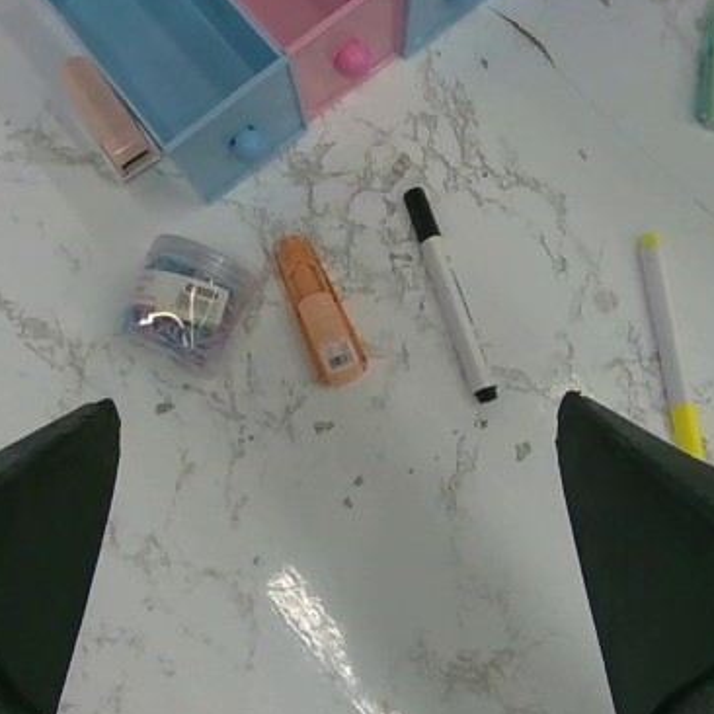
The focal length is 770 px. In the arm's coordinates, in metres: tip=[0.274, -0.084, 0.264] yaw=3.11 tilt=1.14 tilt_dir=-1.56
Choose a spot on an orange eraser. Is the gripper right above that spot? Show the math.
Orange eraser: at (322, 309)
Where the gripper would land: (380, 484)
Gap right in the image ≈ -0.028 m
Gap up in the image ≈ 0.089 m
Image right, in the arm's axes = (cos(yaw), sin(yaw)) = (cos(3.11), sin(3.11)) = (-1.000, 0.032)
Image up, in the arm's axes = (-sin(yaw), cos(yaw)) = (-0.032, -1.000)
Move = gap right × image right + gap up × image up = -0.028 × (-1.000, 0.032) + 0.089 × (-0.032, -1.000) = (0.025, -0.090) m
New position = tip + move = (0.274, -0.084) + (0.025, -0.090) = (0.299, -0.174) m
Length of the move = √(0.025² + (-0.090)²) = 0.093 m
Lined up (within 0.02 m)? 0.093 ≥ 0.02, so no
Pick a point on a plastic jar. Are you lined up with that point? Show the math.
Plastic jar: at (186, 299)
Where the gripper would land: (380, 484)
Gap right in the image ≈ -0.088 m
Gap up in the image ≈ 0.082 m
Image right, in the arm's axes = (cos(yaw), sin(yaw)) = (cos(3.11), sin(3.11)) = (-1.000, 0.032)
Image up, in the arm's axes = (-sin(yaw), cos(yaw)) = (-0.032, -1.000)
Move = gap right × image right + gap up × image up = -0.088 × (-1.000, 0.032) + 0.082 × (-0.032, -1.000) = (0.085, -0.085) m
New position = tip + move = (0.274, -0.084) + (0.085, -0.085) = (0.359, -0.169) m
Length of the move = √(0.085² + (-0.085)²) = 0.120 m
Lined up (within 0.02 m)? 0.120 ≥ 0.02, so no
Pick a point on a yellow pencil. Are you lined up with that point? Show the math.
Yellow pencil: at (670, 344)
Where the gripper would land: (380, 484)
Gap right in the image ≈ 0.152 m
Gap up in the image ≈ 0.070 m
Image right, in the arm's axes = (cos(yaw), sin(yaw)) = (cos(3.11), sin(3.11)) = (-1.000, 0.032)
Image up, in the arm's axes = (-sin(yaw), cos(yaw)) = (-0.032, -1.000)
Move = gap right × image right + gap up × image up = 0.152 × (-1.000, 0.032) + 0.070 × (-0.032, -1.000) = (-0.154, -0.065) m
New position = tip + move = (0.274, -0.084) + (-0.154, -0.065) = (0.120, -0.149) m
Length of the move = √((-0.154)² + (-0.065)²) = 0.167 m
Lined up (within 0.02 m)? 0.167 ≥ 0.02, so no
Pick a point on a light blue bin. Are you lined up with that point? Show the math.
Light blue bin: at (147, 26)
Where the gripper would land: (380, 484)
Gap right in the image ≈ -0.136 m
Gap up in the image ≈ 0.269 m
Image right, in the arm's axes = (cos(yaw), sin(yaw)) = (cos(3.11), sin(3.11)) = (-1.000, 0.032)
Image up, in the arm's axes = (-sin(yaw), cos(yaw)) = (-0.032, -1.000)
Move = gap right × image right + gap up × image up = -0.136 × (-1.000, 0.032) + 0.269 × (-0.032, -1.000) = (0.127, -0.273) m
New position = tip + move = (0.274, -0.084) + (0.127, -0.273) = (0.401, -0.357) m
Length of the move = √(0.127² + (-0.273)²) = 0.301 m
Lined up (within 0.02 m)? 0.301 ≥ 0.02, so no
